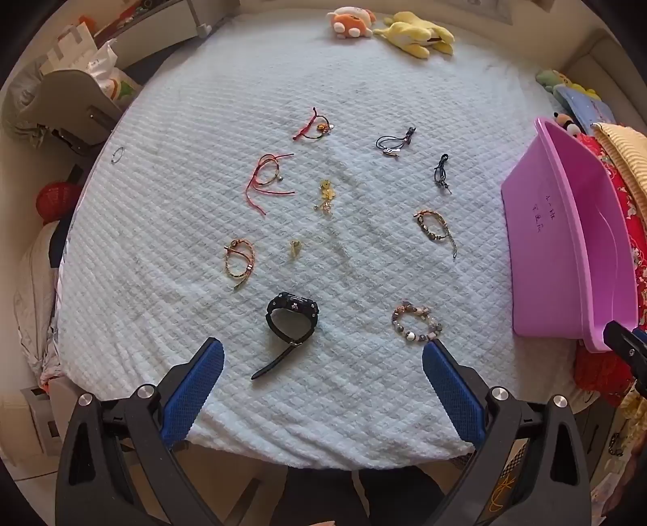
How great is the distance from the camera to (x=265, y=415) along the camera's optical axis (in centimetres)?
30.4

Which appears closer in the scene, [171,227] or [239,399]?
[239,399]

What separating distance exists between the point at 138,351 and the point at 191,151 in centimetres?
40.1

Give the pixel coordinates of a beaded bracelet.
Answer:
[417, 323]

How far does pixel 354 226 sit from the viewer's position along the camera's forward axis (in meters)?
0.37

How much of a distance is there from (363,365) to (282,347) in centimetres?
11.4

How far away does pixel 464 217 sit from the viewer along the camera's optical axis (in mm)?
374

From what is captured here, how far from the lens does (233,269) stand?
0.36 metres

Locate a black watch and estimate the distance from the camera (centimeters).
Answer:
[290, 320], 33.7 centimeters

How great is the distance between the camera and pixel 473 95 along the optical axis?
0.46m

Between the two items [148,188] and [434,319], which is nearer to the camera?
[434,319]

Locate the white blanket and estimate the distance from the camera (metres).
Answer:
(364, 397), 0.310 metres

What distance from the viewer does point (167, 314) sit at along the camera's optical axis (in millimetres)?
340

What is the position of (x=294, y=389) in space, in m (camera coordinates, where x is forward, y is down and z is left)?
(0.315, 0.164, 0.041)

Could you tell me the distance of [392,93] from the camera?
1.467 feet

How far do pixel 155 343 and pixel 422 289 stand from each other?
17.05 inches

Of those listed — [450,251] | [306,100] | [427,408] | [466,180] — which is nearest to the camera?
[427,408]

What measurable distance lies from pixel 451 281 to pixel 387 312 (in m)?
0.11

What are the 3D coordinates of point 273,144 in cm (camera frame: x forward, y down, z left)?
(41.3, -23.5, 9.4)

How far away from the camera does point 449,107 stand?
1.445 feet
